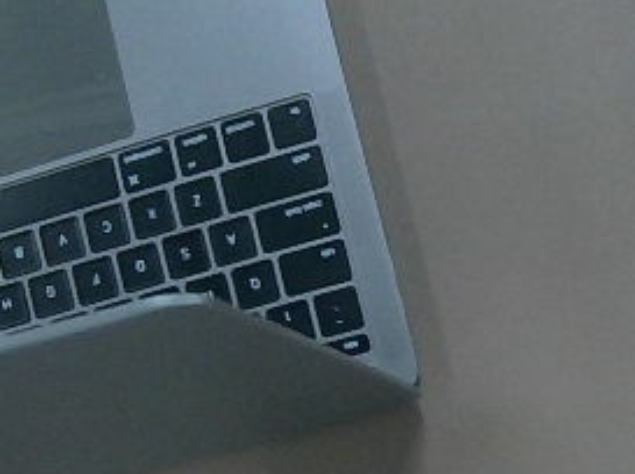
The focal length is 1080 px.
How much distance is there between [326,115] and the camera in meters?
0.42

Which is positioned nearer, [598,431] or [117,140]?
[598,431]

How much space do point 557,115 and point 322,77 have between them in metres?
0.09

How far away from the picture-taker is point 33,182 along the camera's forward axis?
1.457 ft

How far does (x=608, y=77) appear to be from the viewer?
39.7cm

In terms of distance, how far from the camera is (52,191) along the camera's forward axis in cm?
44.1

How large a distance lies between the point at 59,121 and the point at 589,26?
209 mm

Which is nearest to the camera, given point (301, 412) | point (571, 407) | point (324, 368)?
point (324, 368)

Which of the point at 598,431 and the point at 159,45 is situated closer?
the point at 598,431

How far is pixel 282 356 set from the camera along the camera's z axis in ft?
0.86

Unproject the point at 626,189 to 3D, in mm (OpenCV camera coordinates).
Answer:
(114, -18, 389)

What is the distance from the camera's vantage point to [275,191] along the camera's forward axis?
417mm

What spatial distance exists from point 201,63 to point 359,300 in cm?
11.2

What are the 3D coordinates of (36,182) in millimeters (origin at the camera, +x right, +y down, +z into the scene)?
(-109, -21, 444)

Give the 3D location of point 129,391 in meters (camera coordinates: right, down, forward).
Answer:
(-0.045, 0.038, 0.266)

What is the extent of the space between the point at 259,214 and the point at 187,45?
2.90 inches

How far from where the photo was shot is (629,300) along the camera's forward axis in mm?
383

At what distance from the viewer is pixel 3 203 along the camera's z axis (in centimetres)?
44.7

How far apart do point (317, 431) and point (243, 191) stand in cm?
9.6

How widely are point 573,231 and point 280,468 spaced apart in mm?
143

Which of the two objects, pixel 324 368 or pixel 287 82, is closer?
pixel 324 368

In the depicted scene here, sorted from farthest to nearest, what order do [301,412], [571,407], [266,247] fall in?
[266,247], [571,407], [301,412]

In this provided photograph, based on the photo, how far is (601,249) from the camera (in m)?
0.39
